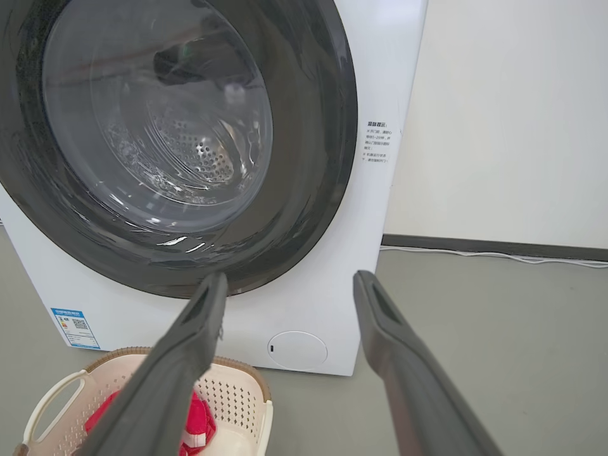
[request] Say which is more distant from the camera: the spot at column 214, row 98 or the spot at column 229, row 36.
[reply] Farther: the spot at column 214, row 98
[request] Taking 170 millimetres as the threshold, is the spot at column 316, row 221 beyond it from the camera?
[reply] Yes
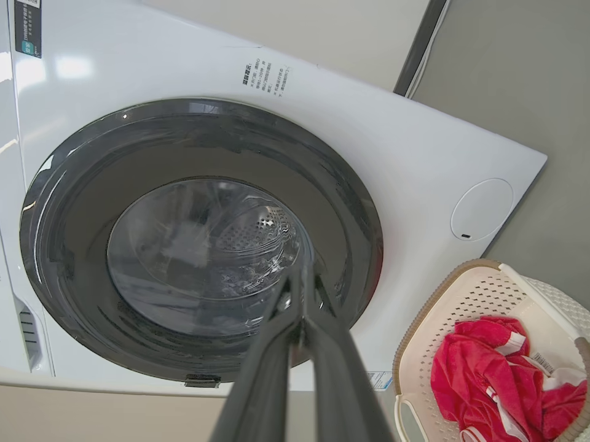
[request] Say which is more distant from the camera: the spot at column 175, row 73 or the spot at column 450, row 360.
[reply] Farther: the spot at column 450, row 360
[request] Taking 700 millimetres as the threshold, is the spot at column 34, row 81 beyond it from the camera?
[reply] No
